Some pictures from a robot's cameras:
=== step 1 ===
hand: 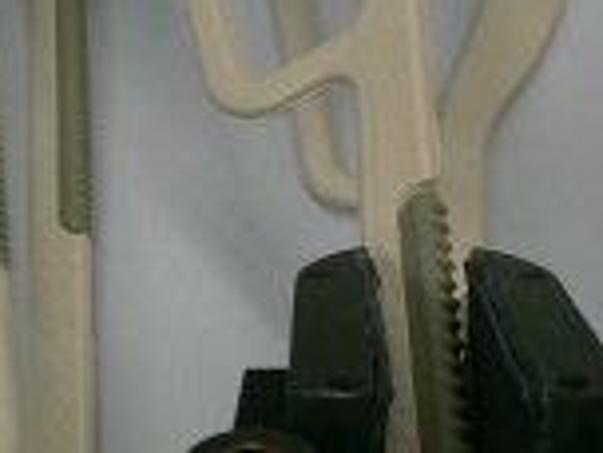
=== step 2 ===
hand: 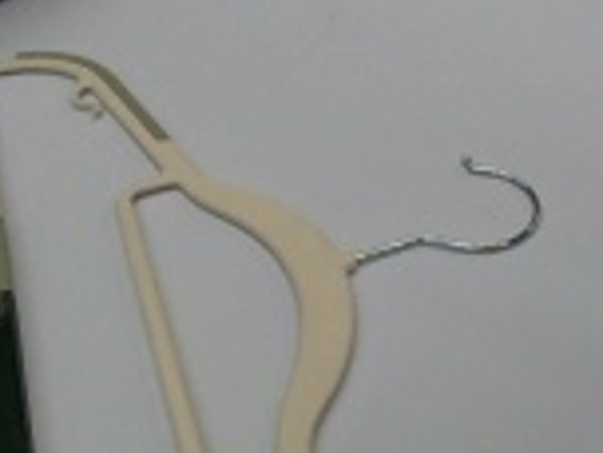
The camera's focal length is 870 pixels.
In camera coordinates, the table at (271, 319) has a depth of 293mm.
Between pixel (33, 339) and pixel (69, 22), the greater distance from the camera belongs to pixel (69, 22).
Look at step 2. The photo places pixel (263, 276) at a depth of 309mm.
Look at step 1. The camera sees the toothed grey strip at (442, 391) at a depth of 89mm.
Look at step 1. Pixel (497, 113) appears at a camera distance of 180mm.
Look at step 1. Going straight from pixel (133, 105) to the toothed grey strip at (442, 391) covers 120mm.
